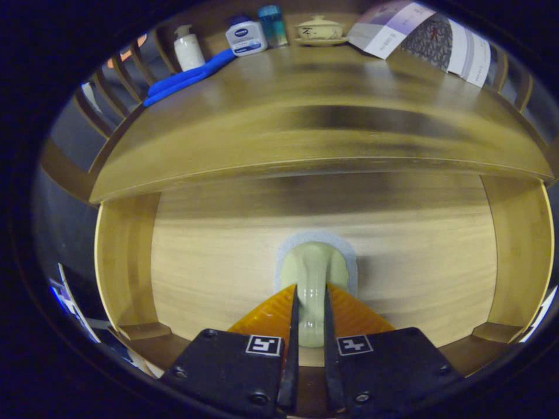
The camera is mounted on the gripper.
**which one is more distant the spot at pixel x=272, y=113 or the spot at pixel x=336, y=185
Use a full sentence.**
When the spot at pixel x=272, y=113 and the spot at pixel x=336, y=185 are compared by camera distance, the farther is the spot at pixel x=336, y=185.

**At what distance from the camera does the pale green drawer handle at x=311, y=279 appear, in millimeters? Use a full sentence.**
The pale green drawer handle at x=311, y=279 sits 124 millimetres from the camera.

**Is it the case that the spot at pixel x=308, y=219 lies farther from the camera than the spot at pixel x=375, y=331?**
Yes

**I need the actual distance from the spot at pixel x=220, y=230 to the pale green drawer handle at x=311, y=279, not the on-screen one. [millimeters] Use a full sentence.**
The distance separating the spot at pixel x=220, y=230 and the pale green drawer handle at x=311, y=279 is roughly 128 millimetres.

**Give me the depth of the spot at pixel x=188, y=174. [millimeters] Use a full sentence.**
The z-distance from the camera to the spot at pixel x=188, y=174 is 100 millimetres.

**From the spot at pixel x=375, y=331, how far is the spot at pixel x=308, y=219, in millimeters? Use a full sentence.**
The distance from the spot at pixel x=375, y=331 to the spot at pixel x=308, y=219 is 139 millimetres.

